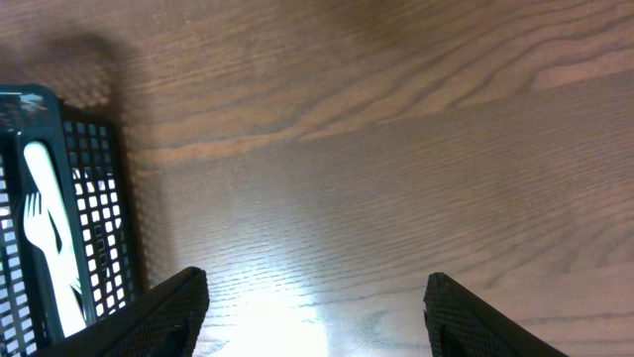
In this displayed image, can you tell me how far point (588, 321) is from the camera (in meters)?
0.312

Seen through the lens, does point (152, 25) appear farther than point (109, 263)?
Yes

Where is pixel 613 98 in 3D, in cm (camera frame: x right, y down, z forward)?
(27.8, -7.3, 29.6)

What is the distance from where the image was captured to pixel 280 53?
30.4 cm

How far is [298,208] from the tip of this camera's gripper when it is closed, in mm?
220

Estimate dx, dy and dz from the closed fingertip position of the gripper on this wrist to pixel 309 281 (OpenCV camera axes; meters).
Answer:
(-0.004, 0.068, 0.224)

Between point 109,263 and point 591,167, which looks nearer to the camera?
point 109,263

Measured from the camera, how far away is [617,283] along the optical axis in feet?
1.010

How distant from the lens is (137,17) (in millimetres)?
306

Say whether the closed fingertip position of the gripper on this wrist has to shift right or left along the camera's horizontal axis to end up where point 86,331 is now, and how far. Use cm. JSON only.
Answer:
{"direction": "left", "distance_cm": 4.2}

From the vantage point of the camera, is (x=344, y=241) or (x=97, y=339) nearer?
(x=97, y=339)

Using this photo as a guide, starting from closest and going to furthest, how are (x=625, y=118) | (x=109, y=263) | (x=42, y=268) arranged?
(x=109, y=263)
(x=625, y=118)
(x=42, y=268)

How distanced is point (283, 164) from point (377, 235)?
0.115 meters

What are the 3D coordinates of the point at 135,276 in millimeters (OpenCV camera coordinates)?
(-175, 97, 312)

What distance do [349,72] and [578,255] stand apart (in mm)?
282

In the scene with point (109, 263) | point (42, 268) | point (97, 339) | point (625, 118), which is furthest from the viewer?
point (42, 268)

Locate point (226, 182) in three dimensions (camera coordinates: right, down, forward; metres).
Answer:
(-0.086, 0.006, 0.314)

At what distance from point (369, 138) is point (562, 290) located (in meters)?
0.240

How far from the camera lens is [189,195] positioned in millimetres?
317

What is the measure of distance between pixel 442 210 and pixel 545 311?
0.473 ft

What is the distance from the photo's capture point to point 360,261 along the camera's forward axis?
31.6 cm

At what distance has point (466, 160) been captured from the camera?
30.5 centimetres

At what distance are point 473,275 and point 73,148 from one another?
36.6 cm

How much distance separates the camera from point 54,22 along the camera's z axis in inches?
12.16

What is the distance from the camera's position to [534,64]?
0.296 m

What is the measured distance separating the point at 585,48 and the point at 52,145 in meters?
0.516

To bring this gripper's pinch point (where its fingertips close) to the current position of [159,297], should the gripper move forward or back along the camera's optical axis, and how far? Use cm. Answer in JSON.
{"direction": "back", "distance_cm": 2.1}
